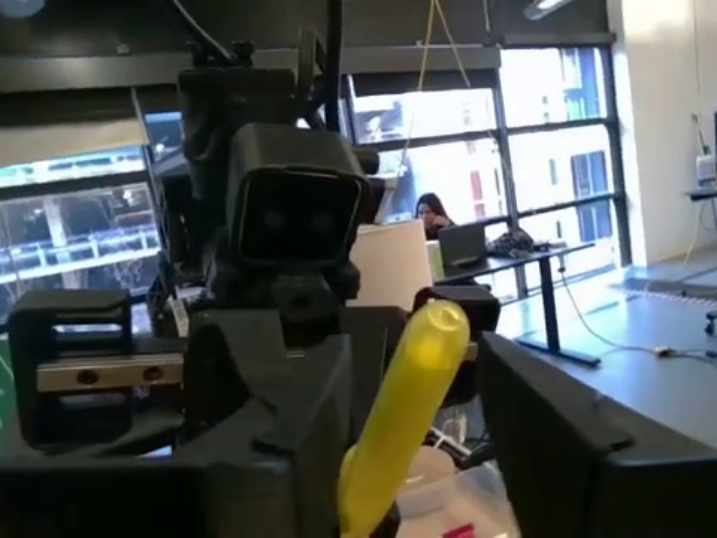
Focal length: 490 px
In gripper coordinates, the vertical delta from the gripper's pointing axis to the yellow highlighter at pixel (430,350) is 0.5 inches up.
